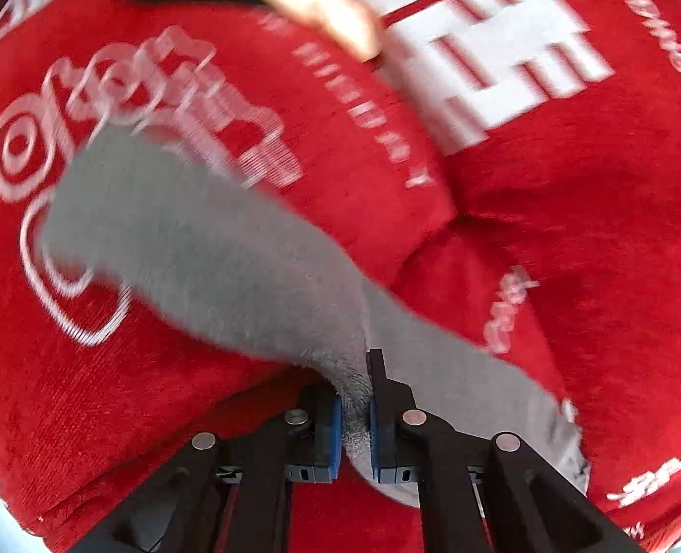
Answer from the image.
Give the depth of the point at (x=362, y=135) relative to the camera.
23.1 centimetres
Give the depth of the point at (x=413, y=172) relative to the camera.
26.5 centimetres
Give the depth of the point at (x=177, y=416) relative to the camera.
10.6 centimetres
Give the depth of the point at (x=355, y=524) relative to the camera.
11.0 centimetres
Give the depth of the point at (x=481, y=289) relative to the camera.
26.5 centimetres
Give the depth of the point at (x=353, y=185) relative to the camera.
20.8 centimetres
